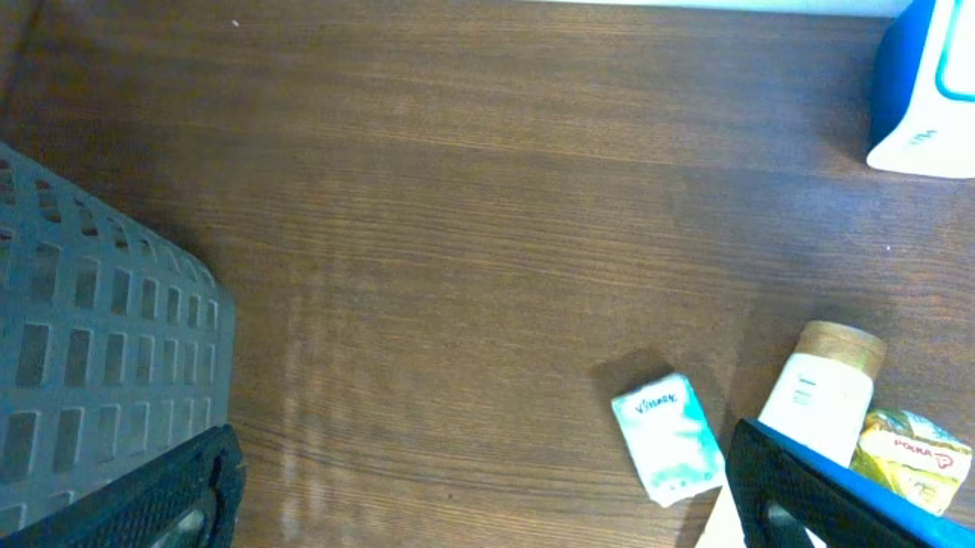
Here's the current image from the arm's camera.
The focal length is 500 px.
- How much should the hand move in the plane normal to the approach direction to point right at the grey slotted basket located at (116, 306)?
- 197 millimetres left and 57 millimetres down
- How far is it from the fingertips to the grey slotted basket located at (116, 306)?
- Approx. 257 millimetres
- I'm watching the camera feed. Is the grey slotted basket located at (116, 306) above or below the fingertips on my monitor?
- Above
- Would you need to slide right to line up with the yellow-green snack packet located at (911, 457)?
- Yes
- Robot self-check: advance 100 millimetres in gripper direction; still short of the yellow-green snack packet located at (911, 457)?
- Yes
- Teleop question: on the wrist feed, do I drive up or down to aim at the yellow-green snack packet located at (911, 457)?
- Down
